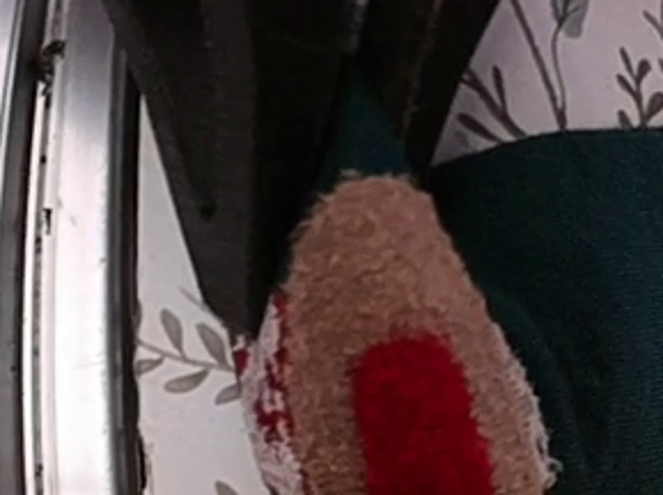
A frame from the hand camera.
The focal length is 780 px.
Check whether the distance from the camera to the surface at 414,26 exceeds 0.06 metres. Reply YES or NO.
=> YES
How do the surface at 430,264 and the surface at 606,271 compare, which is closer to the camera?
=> I'd say the surface at 430,264.
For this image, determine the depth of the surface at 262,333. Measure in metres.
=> Maybe 0.089 metres.
